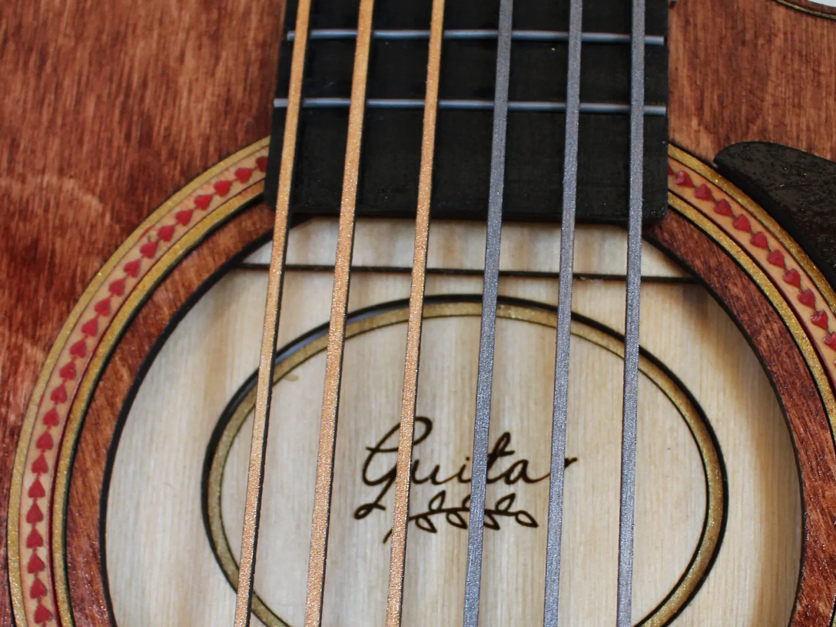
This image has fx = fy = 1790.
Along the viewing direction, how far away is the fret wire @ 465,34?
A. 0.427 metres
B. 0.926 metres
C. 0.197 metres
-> C.
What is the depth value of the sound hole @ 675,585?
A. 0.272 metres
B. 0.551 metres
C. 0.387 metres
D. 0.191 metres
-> D.
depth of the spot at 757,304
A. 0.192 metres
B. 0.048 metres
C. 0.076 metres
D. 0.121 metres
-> A.
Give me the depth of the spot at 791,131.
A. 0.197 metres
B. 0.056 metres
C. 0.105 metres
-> A.
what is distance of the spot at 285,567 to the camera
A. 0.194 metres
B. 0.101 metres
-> A.
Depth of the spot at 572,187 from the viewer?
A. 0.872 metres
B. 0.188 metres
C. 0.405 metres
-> B.
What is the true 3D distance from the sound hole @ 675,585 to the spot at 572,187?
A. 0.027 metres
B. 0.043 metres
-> B.
